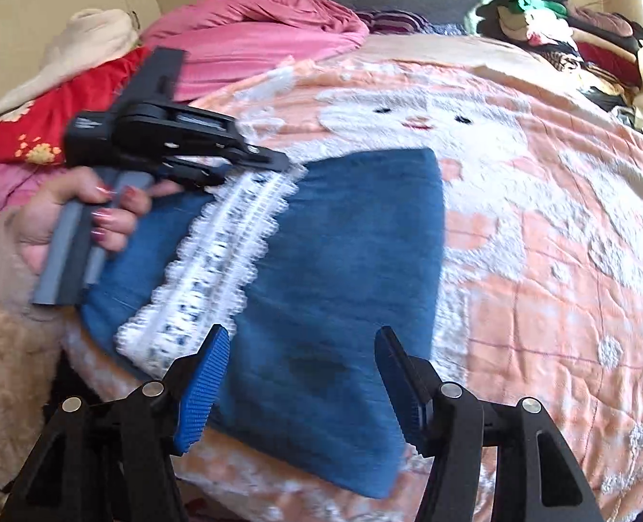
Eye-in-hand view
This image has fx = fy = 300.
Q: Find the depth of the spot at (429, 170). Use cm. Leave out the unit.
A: 20.5
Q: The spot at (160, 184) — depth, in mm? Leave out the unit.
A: 217
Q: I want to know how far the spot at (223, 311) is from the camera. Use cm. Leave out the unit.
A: 17.5
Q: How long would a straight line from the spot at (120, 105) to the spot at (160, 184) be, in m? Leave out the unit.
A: 0.083
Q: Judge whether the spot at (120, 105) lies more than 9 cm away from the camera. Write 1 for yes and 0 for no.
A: 1
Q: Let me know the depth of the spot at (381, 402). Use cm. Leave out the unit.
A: 13.5
